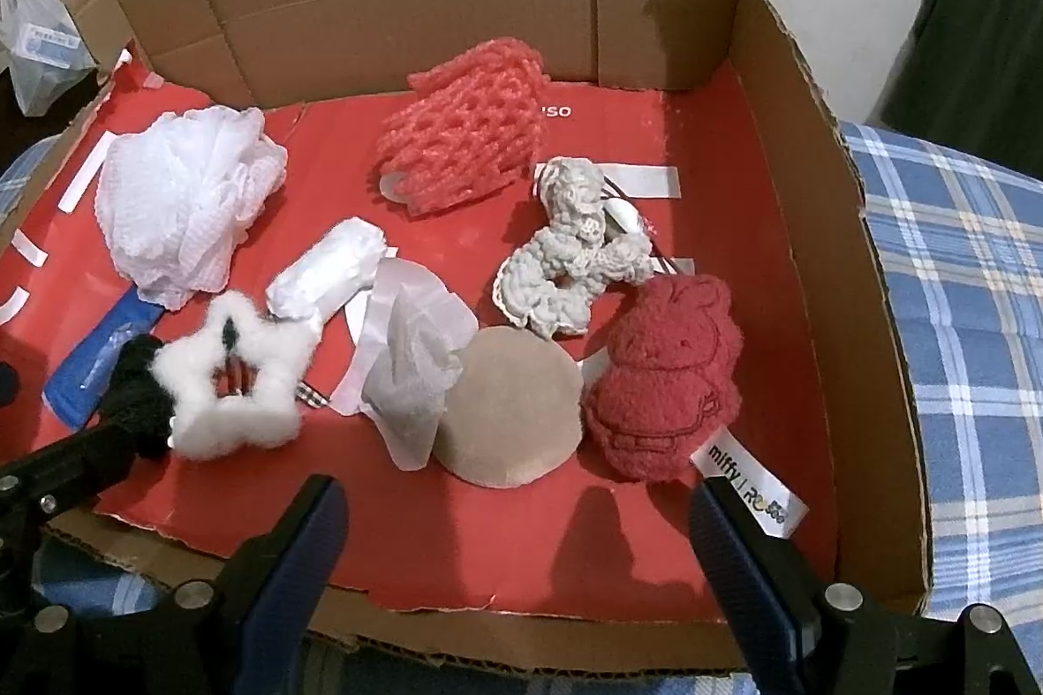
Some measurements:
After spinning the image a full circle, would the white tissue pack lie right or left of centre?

left

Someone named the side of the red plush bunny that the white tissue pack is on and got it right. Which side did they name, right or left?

left

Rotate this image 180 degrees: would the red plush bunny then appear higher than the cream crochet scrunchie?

yes

